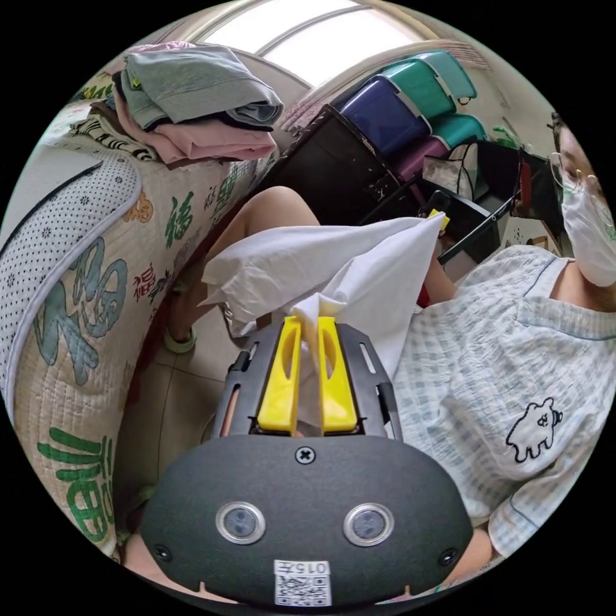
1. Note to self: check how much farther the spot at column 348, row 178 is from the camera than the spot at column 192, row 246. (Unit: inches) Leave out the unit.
13.4
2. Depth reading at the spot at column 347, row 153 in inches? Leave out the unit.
26.7
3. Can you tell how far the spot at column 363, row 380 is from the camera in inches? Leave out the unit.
3.0
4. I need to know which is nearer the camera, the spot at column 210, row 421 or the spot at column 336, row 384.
spot at column 336, row 384
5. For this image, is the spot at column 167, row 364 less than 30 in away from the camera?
Yes.
